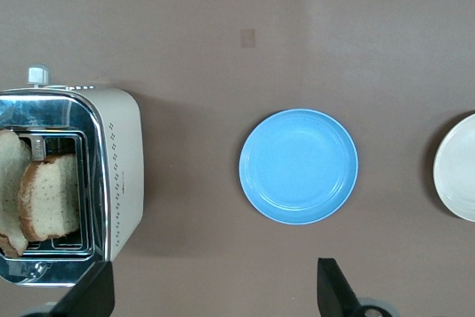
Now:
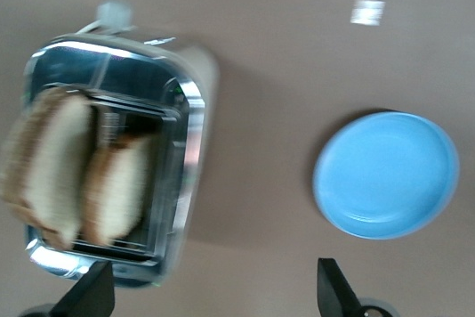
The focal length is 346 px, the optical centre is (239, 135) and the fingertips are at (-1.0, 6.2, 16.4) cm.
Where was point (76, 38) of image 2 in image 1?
[5, 92]
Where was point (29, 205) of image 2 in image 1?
out of view
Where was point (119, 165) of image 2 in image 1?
[44, 174]
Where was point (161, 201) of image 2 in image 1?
[88, 205]
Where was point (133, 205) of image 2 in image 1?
[64, 209]
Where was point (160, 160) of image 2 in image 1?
[81, 172]
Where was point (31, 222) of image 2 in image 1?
out of view
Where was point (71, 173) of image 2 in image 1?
[12, 189]
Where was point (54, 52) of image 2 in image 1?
out of view
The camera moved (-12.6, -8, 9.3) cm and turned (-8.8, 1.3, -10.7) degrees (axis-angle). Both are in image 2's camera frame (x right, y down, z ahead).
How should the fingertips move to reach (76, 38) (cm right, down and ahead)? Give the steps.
Match in image 1: (5, 92)
Lens distortion: small
Corrected for the turn = (5, 92) rotated by (8.8, -1.3, 10.7) degrees = (1, -11)
Shift in x = 1 - 76 = -75 px
Pixels from centre = 1 - 239 = -238 px
Depth = (focal length × move right - pixels from centre × move ahead) / shift = (346 × (-12.6) - (-238) × 9.3) / (-75) = (-4359.6 - (-2213.4)) / (-75) = -2146.2 / (-75) = 28.6 cm
Right of the camera ≈ -13.7 cm
Down from the camera ≈ -8.1 cm
From the fingertips = (right, down, depth) - fingertips = (-13.7, -8.1, 28.6) - (-1.0, 6.2, 16.4) = (-12.7, -14.3, 12.2) cm
Would the fingertips close on that exact spot? no
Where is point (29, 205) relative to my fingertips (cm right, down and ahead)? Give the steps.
Match in image 1: out of view, so can't triangulate
Depth by eye ≈ 24.2 cm
Right of the camera = (x - centre x) × depth / focal length = (29 - 239) × 24.2 / 346 = -14.7 cm
Down from the camera = (y - centre y) × depth / focal length = (205 - 135) × 24.2 / 346 = 4.9 cm
From the fingertips = (right, down, depth) - fingertips = (-14.7, 4.9, 24.2) - (-1.0, 6.2, 16.4) = (-13.7, -1.3, 7.8) cm
Would the fingertips close on that exact spot? no
